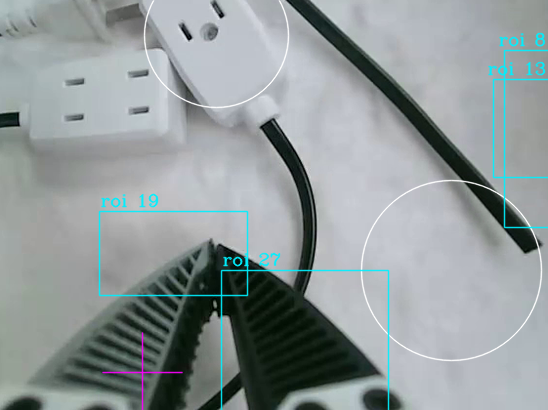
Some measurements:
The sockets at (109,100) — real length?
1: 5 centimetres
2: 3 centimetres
1: 5 centimetres
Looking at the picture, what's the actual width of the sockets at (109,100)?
3 centimetres
